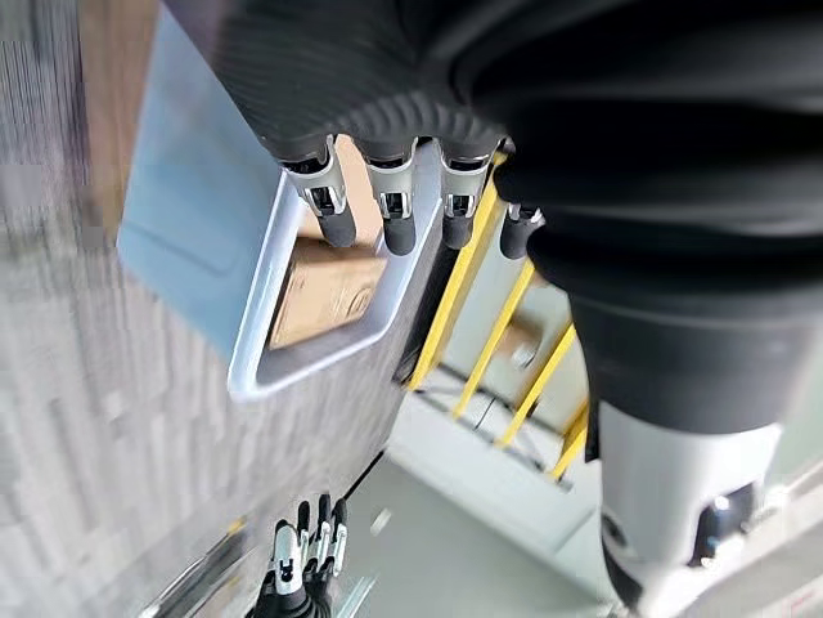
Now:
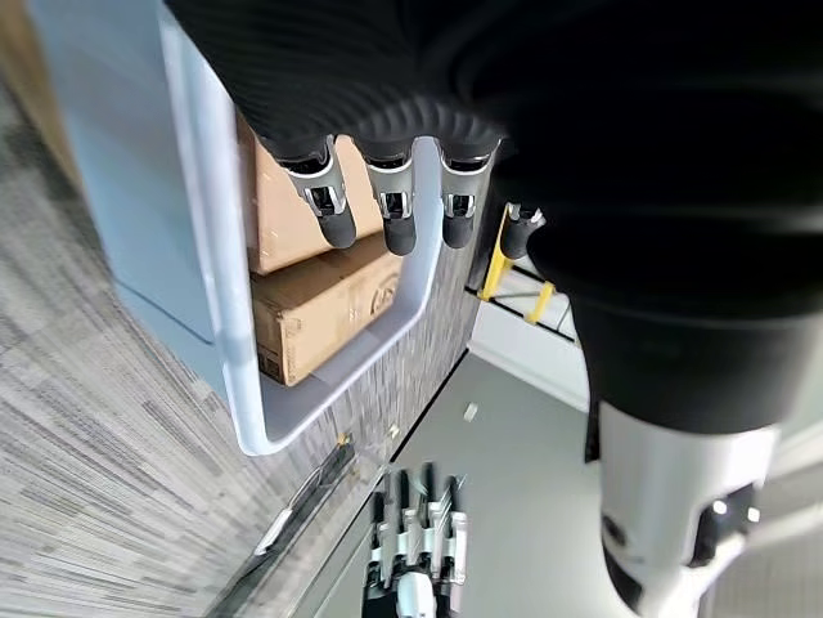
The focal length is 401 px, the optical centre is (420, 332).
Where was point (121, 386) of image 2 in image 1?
[38, 371]
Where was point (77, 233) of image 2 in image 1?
[74, 193]
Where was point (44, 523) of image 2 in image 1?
out of view
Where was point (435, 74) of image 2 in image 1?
on the gripper
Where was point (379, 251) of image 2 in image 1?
[369, 254]
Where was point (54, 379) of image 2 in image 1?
out of view
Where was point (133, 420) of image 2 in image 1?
[31, 418]
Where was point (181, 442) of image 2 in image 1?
[70, 466]
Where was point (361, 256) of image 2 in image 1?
[355, 253]
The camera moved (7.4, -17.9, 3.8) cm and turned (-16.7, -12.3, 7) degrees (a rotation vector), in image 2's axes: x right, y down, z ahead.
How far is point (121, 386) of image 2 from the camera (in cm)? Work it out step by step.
Same point in image 1: (38, 371)
Lens distortion: small
Without the rotation = (38, 371) rotated by (16.7, 12.3, -7) degrees = (176, 291)
Parallax in y = 291 − 386 = -95 px
Pixels from centre = 291 − 332 = -41 px
Depth = (focal length × move down − pixels from centre × move ahead) / parallax = (401 × (-17.9) − (-41) × 3.8) / (-95) = (-7177.9 − (-155.8)) / (-95) = -7022.1 / (-95) = 73.9 cm
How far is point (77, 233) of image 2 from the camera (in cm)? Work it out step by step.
Same point in image 1: (74, 193)
Lens distortion: small
Without the rotation = (74, 193) rotated by (16.7, 12.3, -7) degrees = (151, 119)
Parallax in y = 119 − 233 = -114 px
Pixels from centre = 119 − 332 = -213 px
Depth = (focal length × move down − pixels from centre × move ahead) / parallax = (401 × (-17.9) − (-213) × 3.8) / (-114) = (-7177.9 − (-809.4)) / (-114) = -6368.5 / (-114) = 55.9 cm
